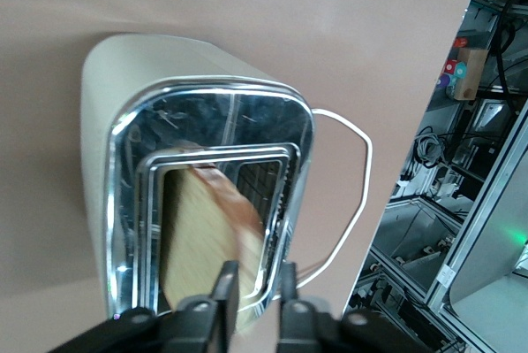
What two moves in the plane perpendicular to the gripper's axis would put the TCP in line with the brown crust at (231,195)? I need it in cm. left: 2.1 cm, up: 3.1 cm
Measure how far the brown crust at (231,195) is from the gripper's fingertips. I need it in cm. 6.1 cm
